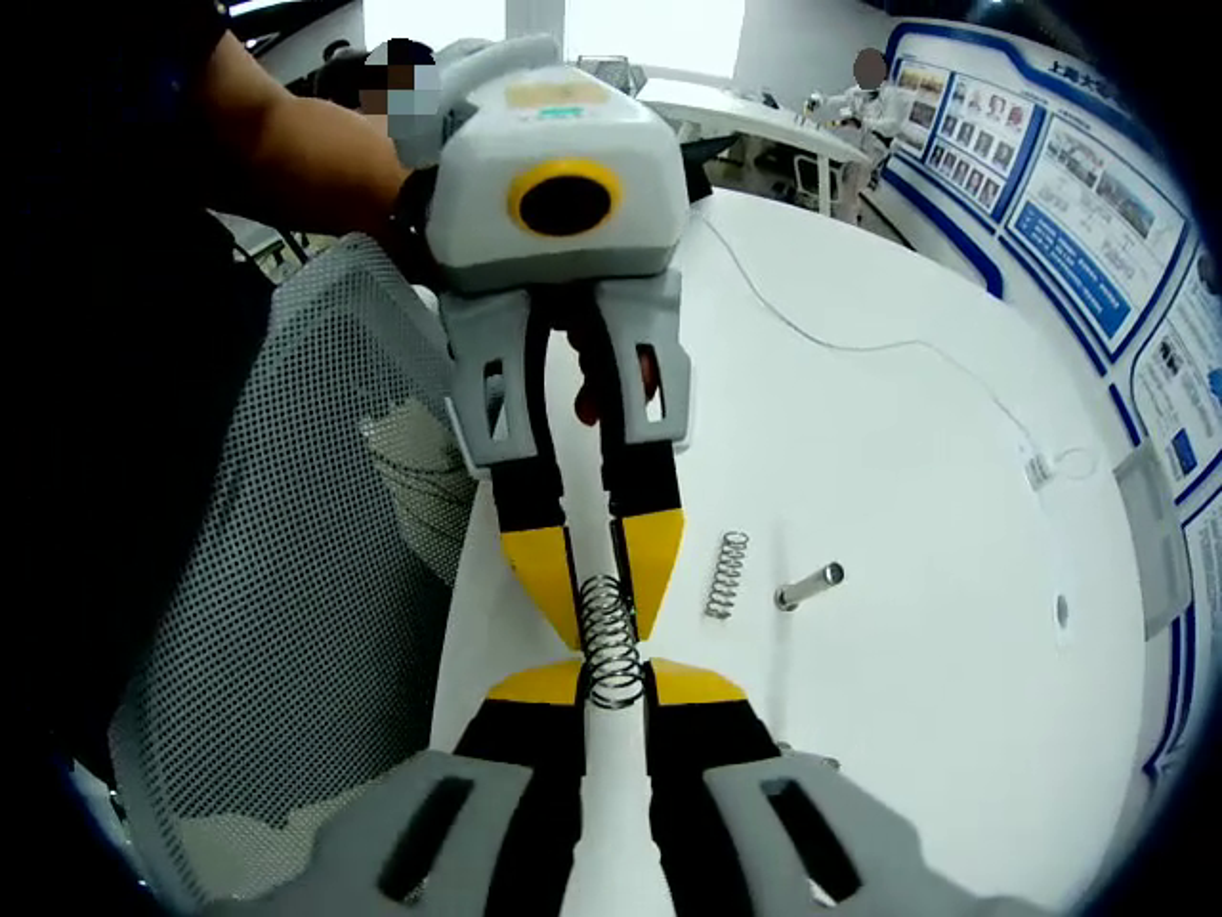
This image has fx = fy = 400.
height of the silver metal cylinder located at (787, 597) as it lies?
5.8 cm
